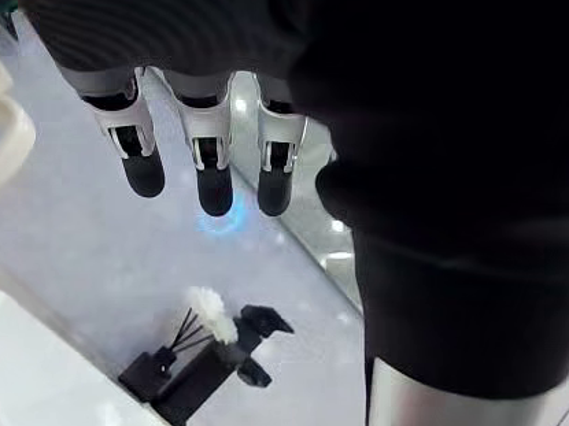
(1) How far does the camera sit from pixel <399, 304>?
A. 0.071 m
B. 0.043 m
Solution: A. 0.071 m
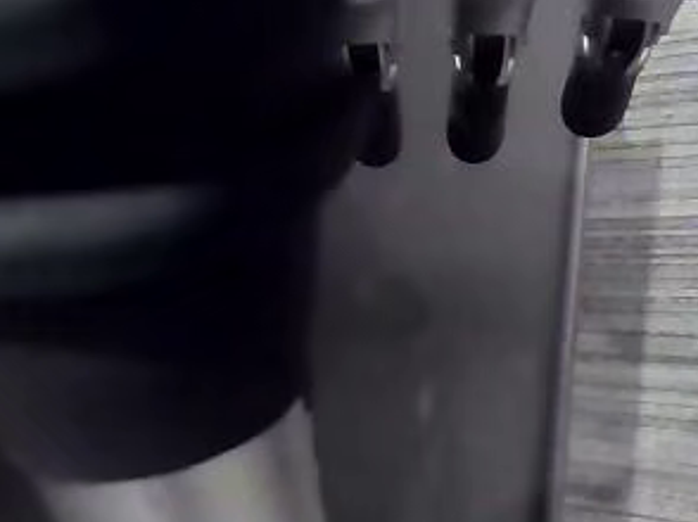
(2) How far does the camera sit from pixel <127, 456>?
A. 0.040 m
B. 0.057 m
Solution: B. 0.057 m
